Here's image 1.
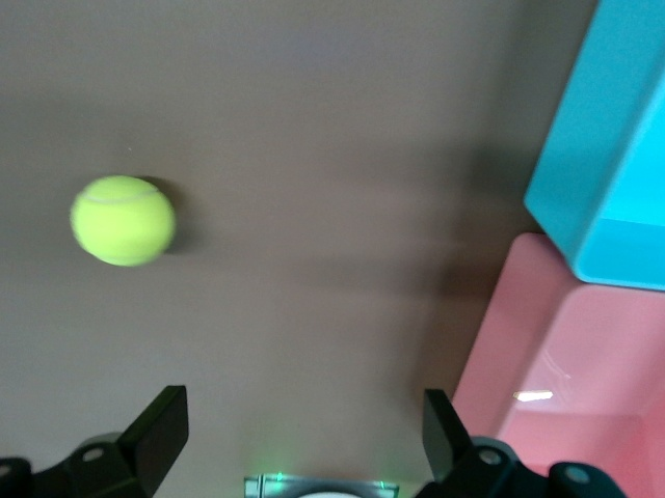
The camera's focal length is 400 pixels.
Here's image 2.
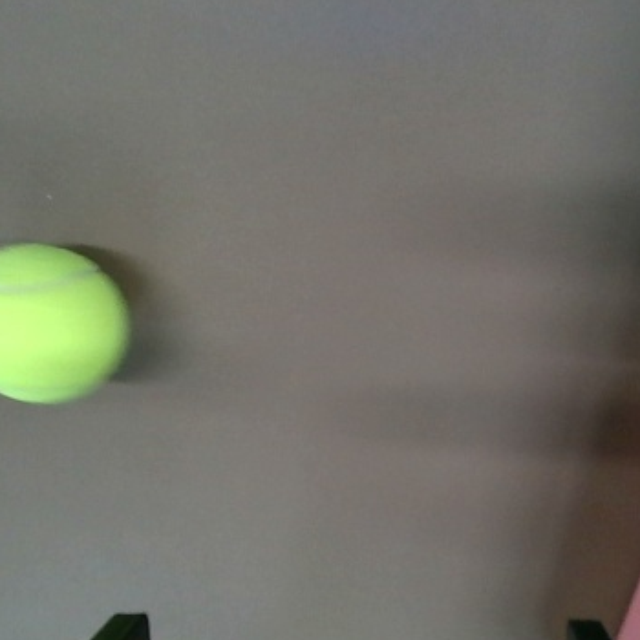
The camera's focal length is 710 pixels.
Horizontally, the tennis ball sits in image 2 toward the left.
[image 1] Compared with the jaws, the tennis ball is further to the left in the image.
